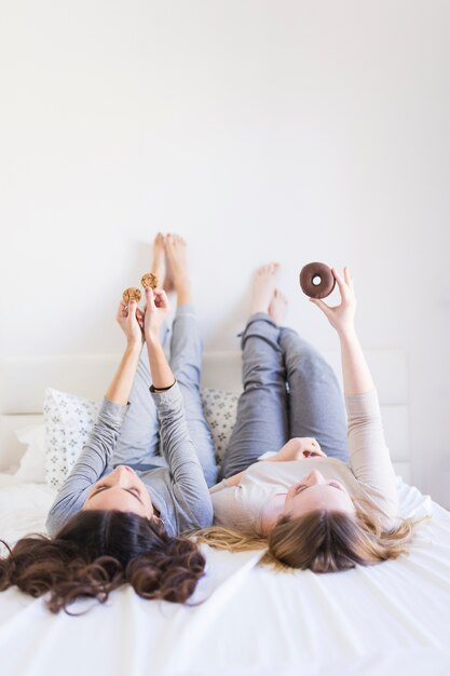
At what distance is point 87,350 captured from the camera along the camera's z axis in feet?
7.97

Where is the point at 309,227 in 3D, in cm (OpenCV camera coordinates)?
(34, -44, 239)

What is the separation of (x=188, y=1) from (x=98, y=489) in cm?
198

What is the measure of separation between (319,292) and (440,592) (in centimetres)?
71

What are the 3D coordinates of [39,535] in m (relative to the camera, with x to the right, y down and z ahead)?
(-0.39, 0.42, 1.26)

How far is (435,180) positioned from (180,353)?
1225 mm

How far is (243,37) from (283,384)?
54.6 inches

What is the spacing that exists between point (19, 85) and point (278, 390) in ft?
5.28

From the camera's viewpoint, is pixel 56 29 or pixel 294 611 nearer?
pixel 294 611

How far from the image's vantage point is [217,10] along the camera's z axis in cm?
236

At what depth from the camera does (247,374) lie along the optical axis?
6.91 feet

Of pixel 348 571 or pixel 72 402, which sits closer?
pixel 348 571

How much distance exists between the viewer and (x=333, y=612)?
995 mm

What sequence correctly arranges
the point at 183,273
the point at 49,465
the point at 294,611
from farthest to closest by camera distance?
the point at 183,273
the point at 49,465
the point at 294,611

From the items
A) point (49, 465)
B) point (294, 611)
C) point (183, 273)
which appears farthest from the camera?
point (183, 273)

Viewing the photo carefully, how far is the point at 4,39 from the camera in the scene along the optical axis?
2.40 meters

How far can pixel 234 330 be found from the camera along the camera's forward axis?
2436mm

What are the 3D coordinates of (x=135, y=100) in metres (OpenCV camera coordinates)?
(-0.36, -0.95, 2.39)

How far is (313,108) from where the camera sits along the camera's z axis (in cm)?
237

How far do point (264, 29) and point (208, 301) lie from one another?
3.59ft

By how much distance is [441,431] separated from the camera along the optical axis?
237cm

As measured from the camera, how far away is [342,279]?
4.88 ft

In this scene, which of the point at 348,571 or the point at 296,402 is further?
the point at 296,402
